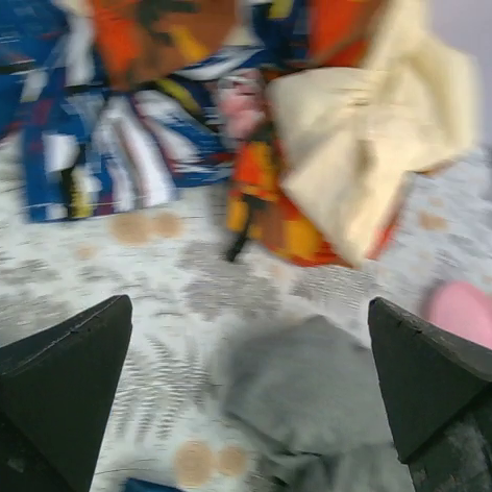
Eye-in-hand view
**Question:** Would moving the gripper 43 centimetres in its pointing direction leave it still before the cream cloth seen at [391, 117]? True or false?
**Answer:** false

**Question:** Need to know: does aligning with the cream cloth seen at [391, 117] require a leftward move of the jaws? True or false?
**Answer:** false

